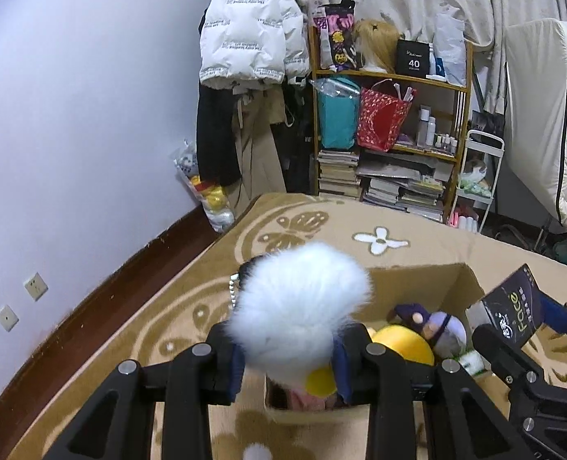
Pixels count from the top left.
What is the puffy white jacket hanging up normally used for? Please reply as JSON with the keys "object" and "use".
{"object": "puffy white jacket", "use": "keeping a person warm in cold weather"}
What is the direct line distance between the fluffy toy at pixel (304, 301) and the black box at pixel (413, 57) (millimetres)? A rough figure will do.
Roughly 1137 mm
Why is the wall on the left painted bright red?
It isn't red; it's a pale bluish-white.
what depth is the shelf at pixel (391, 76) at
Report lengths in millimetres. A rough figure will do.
Roughly 837 mm
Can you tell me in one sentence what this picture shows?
A black robotic gripper holds a fluffy white object above an open box of colorful items on a tan patterned cloth, with a cluttered shelf unit and hanging clothes in the background.
